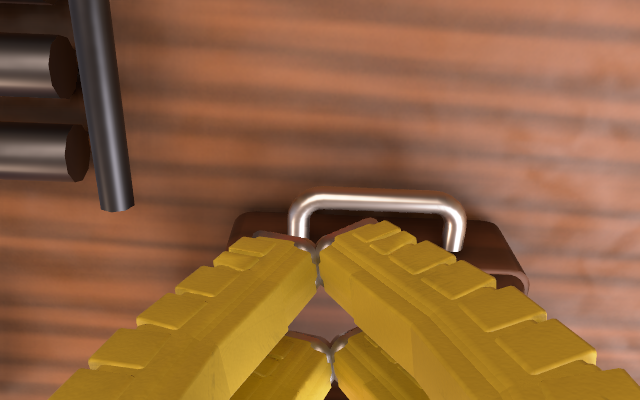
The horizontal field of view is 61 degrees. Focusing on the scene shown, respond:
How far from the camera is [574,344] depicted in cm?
8.5

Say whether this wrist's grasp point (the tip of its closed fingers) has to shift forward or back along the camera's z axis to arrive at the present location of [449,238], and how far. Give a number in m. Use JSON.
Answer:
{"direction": "forward", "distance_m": 0.098}

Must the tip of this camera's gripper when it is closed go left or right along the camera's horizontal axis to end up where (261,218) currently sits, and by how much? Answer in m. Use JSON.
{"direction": "left", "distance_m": 0.031}

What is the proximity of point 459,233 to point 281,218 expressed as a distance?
0.088 metres

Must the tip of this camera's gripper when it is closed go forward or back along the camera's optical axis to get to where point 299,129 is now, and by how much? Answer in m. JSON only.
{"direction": "forward", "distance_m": 0.121}

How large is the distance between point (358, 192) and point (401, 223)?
49 millimetres

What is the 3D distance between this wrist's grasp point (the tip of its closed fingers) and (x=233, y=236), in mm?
125

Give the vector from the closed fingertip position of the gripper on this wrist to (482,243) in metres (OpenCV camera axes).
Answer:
(0.076, -0.007, 0.116)

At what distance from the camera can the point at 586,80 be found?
25.3cm

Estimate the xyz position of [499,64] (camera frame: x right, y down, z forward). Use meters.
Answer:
(0.082, -0.062, 0.250)

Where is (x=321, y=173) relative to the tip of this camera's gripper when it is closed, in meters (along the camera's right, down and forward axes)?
(-0.001, -0.041, 0.131)

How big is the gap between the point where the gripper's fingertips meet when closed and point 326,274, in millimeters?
20

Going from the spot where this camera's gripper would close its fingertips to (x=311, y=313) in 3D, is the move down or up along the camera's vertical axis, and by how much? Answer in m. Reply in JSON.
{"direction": "down", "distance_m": 0.037}

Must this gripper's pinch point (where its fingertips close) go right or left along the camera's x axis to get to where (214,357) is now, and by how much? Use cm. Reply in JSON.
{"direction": "left", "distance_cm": 2.0}

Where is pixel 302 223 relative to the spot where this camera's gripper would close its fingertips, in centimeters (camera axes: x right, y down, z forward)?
(-0.9, -1.8, 9.5)

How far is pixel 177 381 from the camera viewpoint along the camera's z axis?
9.2 centimetres

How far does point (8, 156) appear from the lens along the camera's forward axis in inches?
9.56

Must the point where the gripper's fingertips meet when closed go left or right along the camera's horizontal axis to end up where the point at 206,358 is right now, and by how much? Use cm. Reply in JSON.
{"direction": "left", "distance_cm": 2.1}

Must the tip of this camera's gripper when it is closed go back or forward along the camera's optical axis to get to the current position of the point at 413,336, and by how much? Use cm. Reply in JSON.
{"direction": "back", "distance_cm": 4.6}

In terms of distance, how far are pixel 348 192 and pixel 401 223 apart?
2.03 inches
